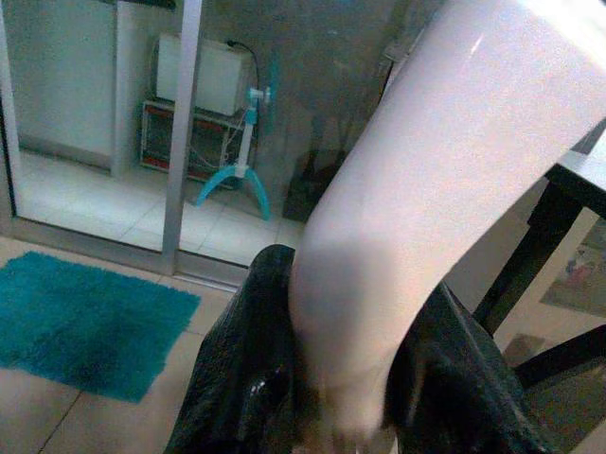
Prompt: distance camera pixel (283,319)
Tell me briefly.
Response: It's 60 millimetres away.

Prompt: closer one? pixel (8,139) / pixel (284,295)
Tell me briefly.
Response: Pixel (284,295) is closer to the camera.

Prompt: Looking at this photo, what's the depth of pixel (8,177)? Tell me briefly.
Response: Its depth is about 947 millimetres.

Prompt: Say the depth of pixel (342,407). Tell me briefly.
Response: The camera is 65 millimetres from pixel (342,407).

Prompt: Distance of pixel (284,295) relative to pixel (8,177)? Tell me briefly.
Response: roughly 1150 millimetres

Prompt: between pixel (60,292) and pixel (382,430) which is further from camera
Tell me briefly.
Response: Pixel (60,292) is farther.

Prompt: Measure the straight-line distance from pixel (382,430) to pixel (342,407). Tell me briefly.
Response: Somewhere around 10 millimetres.

